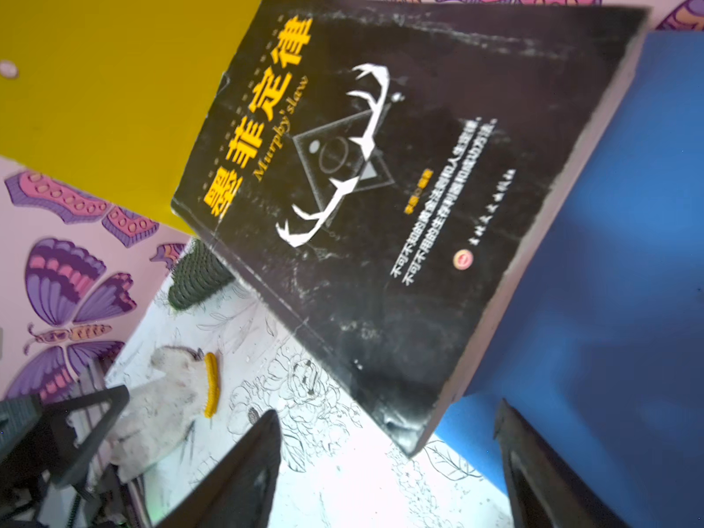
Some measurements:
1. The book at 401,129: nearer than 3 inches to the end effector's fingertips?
no
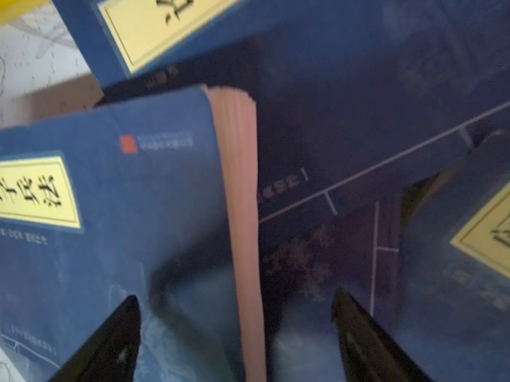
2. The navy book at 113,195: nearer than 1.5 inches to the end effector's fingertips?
no
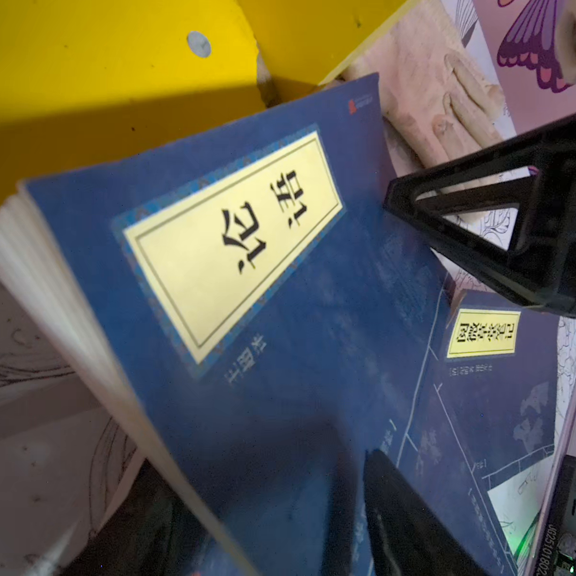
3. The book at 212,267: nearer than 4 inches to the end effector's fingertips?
yes
